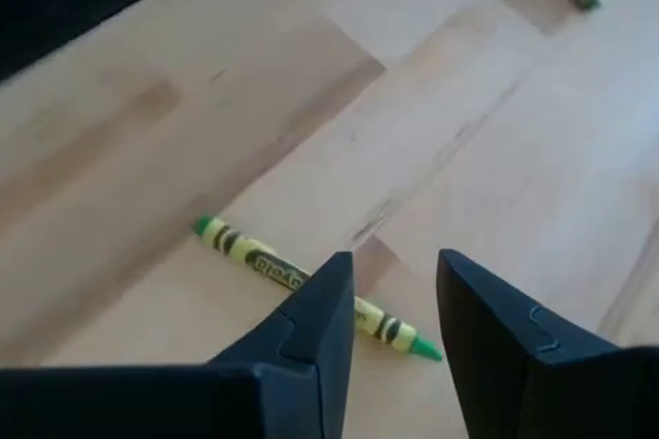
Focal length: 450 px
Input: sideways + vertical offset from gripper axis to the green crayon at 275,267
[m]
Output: 0.035 m left; 0.020 m down.
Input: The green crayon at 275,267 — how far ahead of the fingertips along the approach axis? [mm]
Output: 36 mm.
